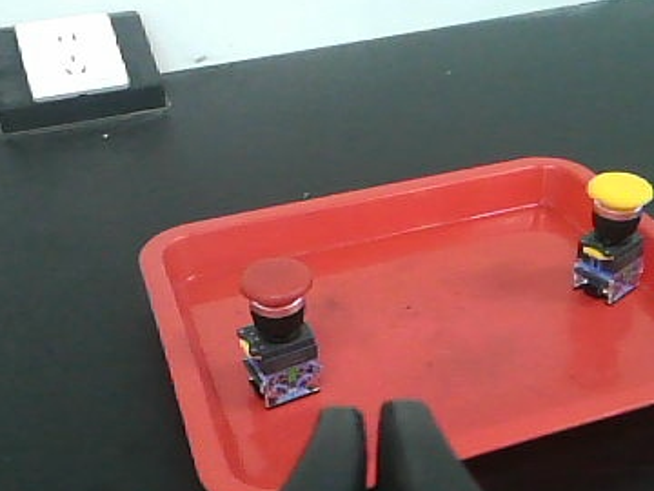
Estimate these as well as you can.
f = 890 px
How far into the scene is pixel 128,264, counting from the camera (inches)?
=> About 25.0 in.
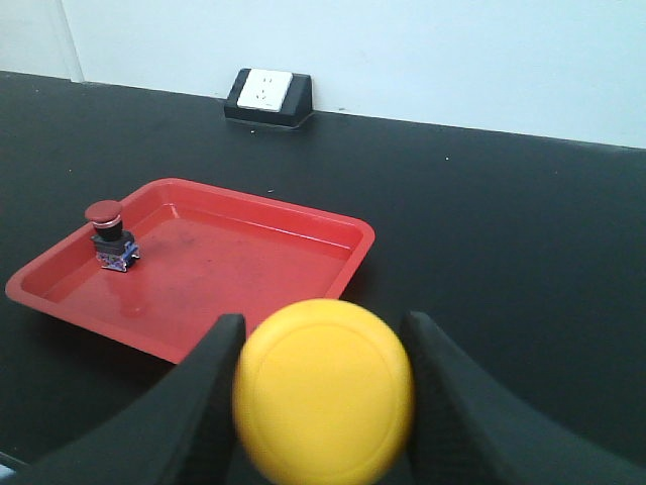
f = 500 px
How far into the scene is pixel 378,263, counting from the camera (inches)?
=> About 22.8 in.
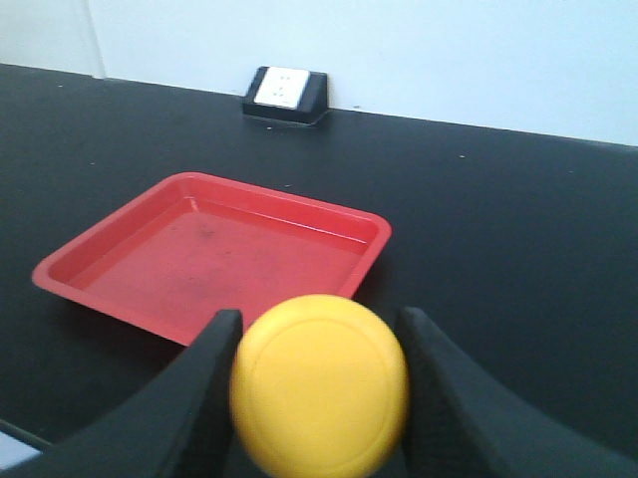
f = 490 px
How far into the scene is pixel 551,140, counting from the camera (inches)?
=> About 32.6 in.
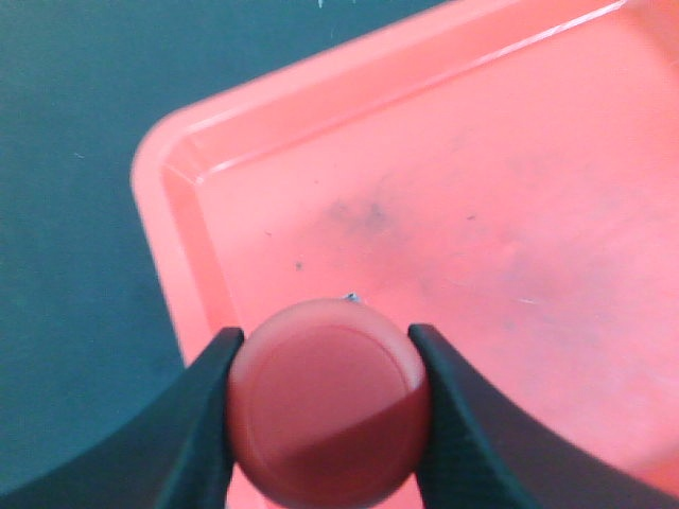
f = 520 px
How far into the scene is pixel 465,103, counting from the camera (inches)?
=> About 11.9 in.
